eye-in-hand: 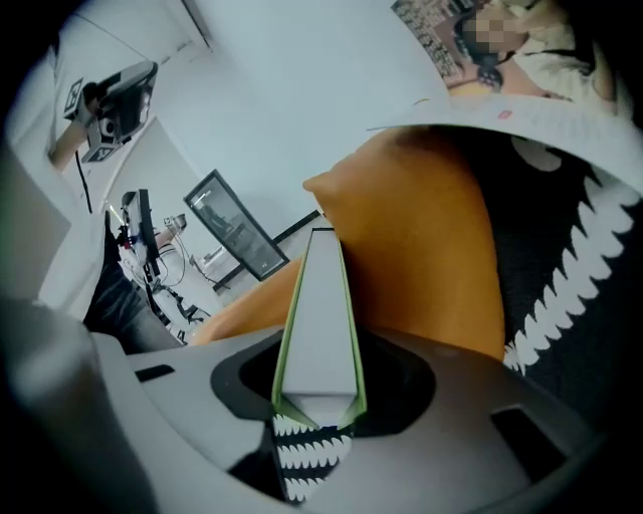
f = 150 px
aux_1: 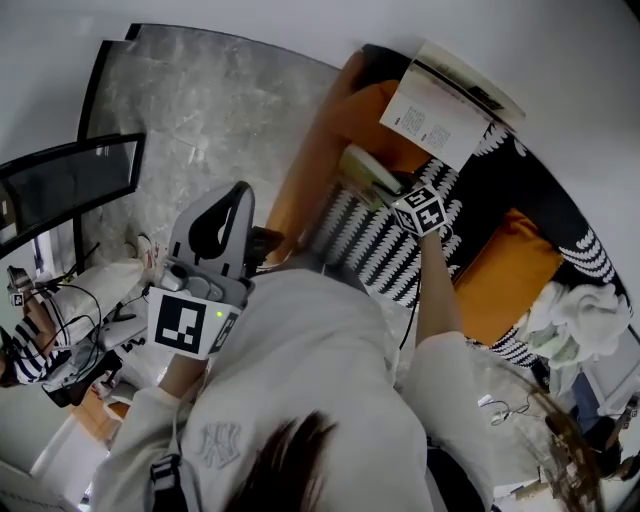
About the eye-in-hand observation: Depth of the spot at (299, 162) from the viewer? 1.54 meters
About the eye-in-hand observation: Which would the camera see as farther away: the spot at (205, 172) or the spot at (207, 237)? the spot at (207, 237)
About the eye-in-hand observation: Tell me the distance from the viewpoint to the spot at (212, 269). 2.32 meters
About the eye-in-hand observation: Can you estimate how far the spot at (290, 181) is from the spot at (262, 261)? 0.97 meters
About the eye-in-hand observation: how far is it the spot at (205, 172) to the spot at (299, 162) 1.11 meters
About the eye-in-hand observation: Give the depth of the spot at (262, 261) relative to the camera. 1.59 meters
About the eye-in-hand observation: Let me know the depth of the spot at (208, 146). 1.24 meters
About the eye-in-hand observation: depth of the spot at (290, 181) 1.64 meters
